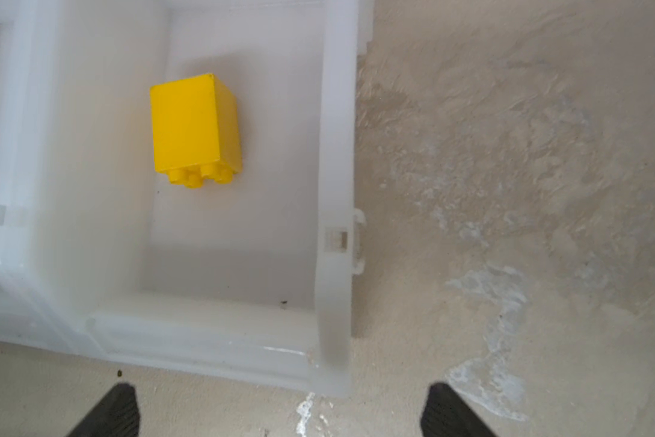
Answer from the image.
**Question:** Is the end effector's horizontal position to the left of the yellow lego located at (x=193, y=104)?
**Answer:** No

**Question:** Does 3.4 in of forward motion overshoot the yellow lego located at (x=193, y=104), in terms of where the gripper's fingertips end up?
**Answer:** No

